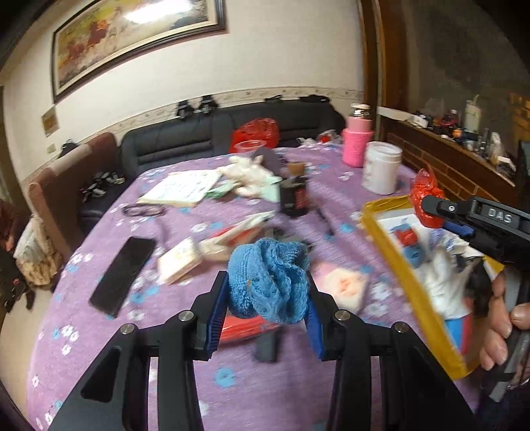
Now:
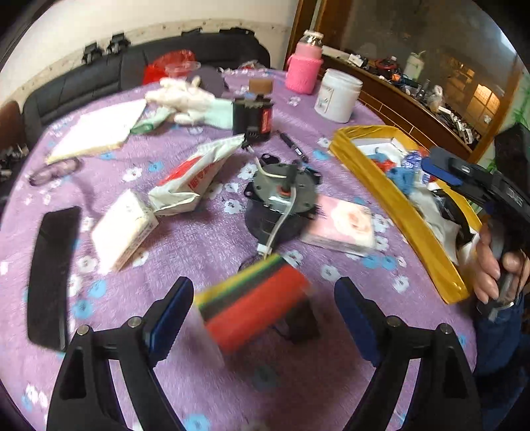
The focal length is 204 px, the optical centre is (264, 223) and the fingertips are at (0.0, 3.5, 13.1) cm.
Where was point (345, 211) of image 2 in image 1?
[338, 276]
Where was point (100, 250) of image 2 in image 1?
[162, 269]
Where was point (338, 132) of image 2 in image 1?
[366, 206]
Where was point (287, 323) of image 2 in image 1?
[255, 341]
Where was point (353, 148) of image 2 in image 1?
[373, 220]
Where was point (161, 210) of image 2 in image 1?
[207, 255]
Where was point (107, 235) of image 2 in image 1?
[168, 261]
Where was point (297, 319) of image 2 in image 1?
[264, 341]
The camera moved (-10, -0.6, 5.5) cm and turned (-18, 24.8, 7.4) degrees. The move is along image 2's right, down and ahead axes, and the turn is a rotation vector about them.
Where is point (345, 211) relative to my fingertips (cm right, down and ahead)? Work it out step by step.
Match in image 1: (338, 276)
Lens distortion: small
Without the rotation = (338, 276) rotated by (18, -24.8, -7.4) degrees = (247, 205)
Disparity in x = 247 - 345 = -98 px
Pixels from centre = 247 - 264 = -17 px
Depth = (focal length × move right - pixels from centre × move ahead) / disparity = (204 × (-10) - (-17) × 5.5) / (-98) = (-2040 - (-93.5)) / (-98) = -1946.5 / (-98) = 19.9 cm
Right of the camera ≈ 8.4 cm
Down from the camera ≈ -1.2 cm
From the fingertips = (right, down, depth) - fingertips = (8.4, -1.2, 19.9) - (0.0, 3.5, 13.1) = (8.4, -4.7, 6.8) cm
If I closed now, would that point be between the fingertips? no
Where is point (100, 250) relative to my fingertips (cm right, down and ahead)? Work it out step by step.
Match in image 1: (162, 269)
Lens distortion: too large to triangulate
Estimated depth ≈ 14.1 cm
Right of the camera ≈ -15.0 cm
Down from the camera ≈ 2.5 cm
From the fingertips = (right, down, depth) - fingertips = (-15.0, 2.5, 14.1) - (0.0, 3.5, 13.1) = (-15.0, -1.0, 1.0) cm
If I closed now, would that point be between the fingertips? no
